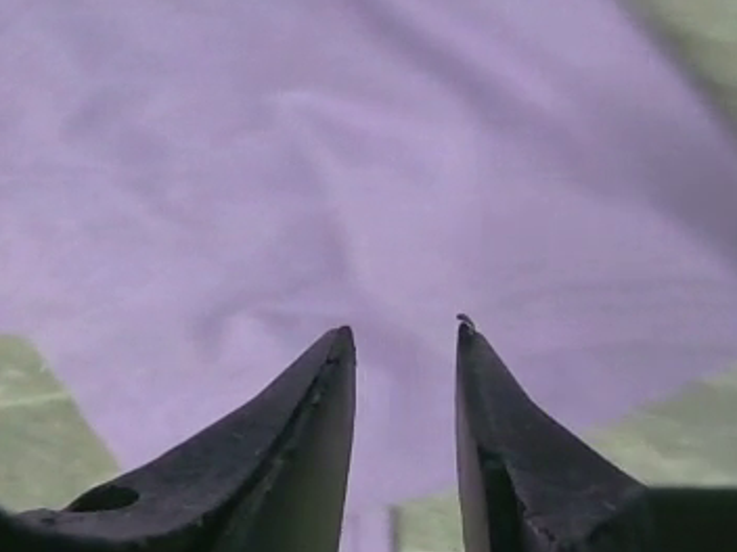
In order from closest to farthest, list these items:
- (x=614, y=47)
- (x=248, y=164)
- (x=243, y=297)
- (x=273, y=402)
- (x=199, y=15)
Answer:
(x=273, y=402), (x=614, y=47), (x=199, y=15), (x=248, y=164), (x=243, y=297)

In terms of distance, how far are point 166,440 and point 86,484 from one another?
49mm

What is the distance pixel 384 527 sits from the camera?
0.988 ft

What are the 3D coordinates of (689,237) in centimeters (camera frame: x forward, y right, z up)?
(21.1, 8.5, 1.0)

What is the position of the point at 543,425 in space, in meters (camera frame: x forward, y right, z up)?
(0.098, 0.021, -0.018)

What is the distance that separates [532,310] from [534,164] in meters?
0.046

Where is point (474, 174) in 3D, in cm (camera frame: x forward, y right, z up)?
(21.6, 2.8, 2.7)

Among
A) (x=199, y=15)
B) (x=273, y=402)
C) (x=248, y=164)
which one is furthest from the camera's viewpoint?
(x=248, y=164)

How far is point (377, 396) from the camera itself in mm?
267

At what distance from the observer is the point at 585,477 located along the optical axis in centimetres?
8.1

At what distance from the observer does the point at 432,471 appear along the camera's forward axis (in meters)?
0.280

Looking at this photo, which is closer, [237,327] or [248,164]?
[248,164]

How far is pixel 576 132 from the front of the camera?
0.667ft

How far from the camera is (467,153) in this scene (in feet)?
0.701

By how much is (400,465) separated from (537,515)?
21.8 cm

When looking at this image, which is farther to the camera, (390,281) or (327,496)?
(390,281)

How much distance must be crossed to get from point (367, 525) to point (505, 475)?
0.759 feet

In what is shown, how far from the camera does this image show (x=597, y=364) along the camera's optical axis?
9.45 inches

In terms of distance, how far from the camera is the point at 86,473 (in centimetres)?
32.4

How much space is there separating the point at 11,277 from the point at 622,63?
0.202 metres

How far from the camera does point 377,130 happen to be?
0.710ft

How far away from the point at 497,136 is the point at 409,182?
28mm

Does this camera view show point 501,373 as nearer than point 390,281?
Yes
